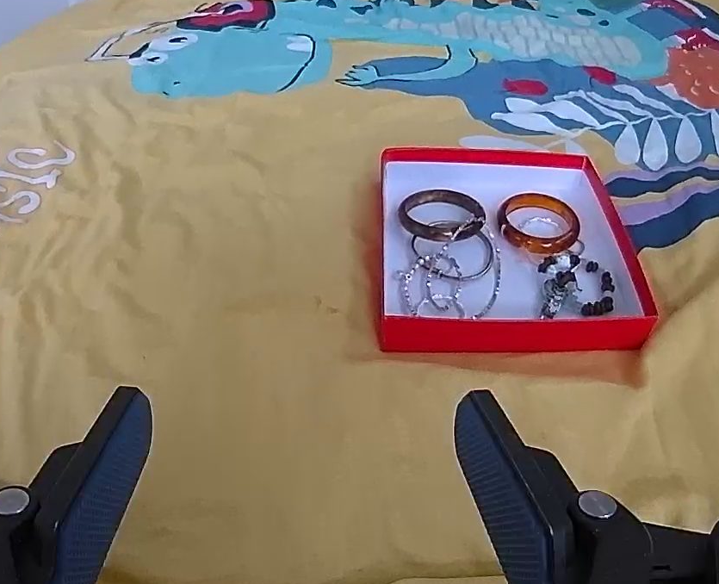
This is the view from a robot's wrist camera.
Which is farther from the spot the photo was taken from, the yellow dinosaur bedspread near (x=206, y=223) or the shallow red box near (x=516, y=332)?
the yellow dinosaur bedspread

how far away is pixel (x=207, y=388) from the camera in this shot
343 mm

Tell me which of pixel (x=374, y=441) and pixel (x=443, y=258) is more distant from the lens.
pixel (x=443, y=258)

